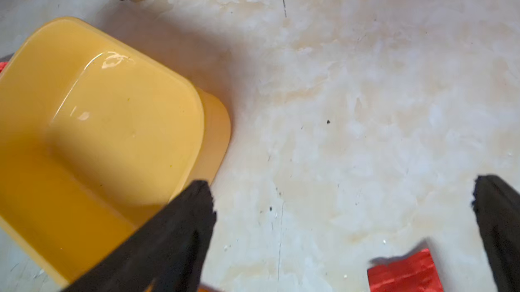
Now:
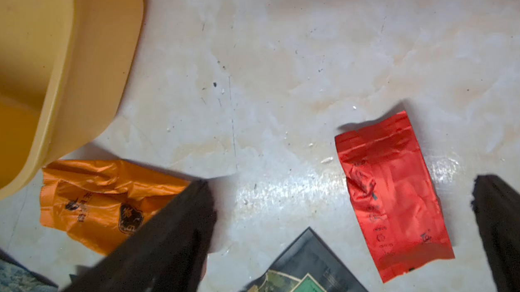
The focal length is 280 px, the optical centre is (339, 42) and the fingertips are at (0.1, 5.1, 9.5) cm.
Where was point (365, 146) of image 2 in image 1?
[394, 281]
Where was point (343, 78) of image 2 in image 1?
[375, 212]
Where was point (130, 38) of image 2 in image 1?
[216, 163]
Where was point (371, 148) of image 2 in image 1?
[400, 284]
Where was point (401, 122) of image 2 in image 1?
[425, 260]
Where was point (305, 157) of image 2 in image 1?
[340, 290]
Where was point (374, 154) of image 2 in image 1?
[402, 291]
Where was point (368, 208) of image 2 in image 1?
out of view
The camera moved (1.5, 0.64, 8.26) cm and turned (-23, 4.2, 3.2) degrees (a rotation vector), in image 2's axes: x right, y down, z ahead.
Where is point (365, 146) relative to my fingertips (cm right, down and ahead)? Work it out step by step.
In image 1: (394, 281)
Lens distortion: small, but non-square pixels can throw off triangulation
Depth by eye ≈ 19.3 cm
Right of the camera ≈ 1.8 cm
Down from the camera ≈ 6.7 cm
From the fingertips = (right, down, depth) − fingertips = (1.8, 6.7, 19.3) − (0.1, 5.1, 9.5) = (1.7, 1.6, 9.8) cm
Between the fingers? no
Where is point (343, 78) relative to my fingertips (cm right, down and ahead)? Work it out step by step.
In image 1: (375, 212)
Lens distortion: small
With the camera's turn undone = (375, 212) rotated by (23, -4.2, -3.2) degrees = (356, 81)
Shift in x = 356 − 343 = 13 px
Pixels from centre = 356 − 339 = 17 px
Depth = (focal length × move right − pixels from centre × move ahead) ÷ shift = (280 × 1.5 − 17 × 8.26) ÷ 13 = (420 − 140.42) ÷ 13 = 279.58 ÷ 13 = 21.5 cm
Right of the camera ≈ 0.3 cm
Down from the camera ≈ 2.6 cm
From the fingertips = (right, down, depth) − fingertips = (0.3, 2.6, 21.5) − (0.1, 5.1, 9.5) = (0.2, -2.5, 12.0) cm
Between the fingers? no
